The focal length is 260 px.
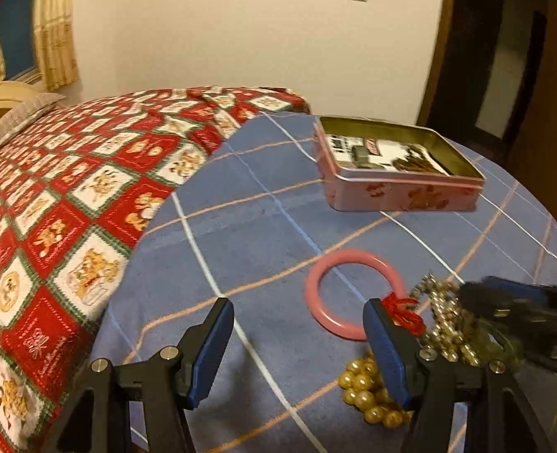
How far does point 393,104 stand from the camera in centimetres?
123.6

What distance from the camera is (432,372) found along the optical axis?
5.9cm

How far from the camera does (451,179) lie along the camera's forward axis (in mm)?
227

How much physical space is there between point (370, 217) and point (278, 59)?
1.432m

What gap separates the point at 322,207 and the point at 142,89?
2.164m

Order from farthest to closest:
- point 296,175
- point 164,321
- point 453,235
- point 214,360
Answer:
point 296,175 → point 453,235 → point 164,321 → point 214,360

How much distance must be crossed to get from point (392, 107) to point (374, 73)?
0.751 ft

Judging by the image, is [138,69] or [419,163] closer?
[419,163]

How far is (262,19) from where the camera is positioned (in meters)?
1.126

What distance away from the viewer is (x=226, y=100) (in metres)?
0.490

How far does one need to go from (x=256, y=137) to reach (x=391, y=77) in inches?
48.80

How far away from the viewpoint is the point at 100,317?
17.8 cm

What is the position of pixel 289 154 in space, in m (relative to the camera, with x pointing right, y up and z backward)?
(0.014, 0.095, -0.324)

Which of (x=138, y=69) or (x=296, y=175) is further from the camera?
(x=138, y=69)

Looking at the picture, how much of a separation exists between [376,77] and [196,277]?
1447 millimetres

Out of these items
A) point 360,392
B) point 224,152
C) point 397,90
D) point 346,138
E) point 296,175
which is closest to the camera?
point 360,392

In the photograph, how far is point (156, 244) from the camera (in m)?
0.200

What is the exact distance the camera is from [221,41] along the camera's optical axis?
50.25 inches

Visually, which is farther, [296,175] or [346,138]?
[346,138]

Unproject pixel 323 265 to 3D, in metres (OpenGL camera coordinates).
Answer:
(0.036, -0.031, -0.199)

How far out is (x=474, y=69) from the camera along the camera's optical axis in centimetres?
182.0

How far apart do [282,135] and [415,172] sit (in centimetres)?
20.4

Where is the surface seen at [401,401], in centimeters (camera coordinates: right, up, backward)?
(3.7, -5.4, -5.9)
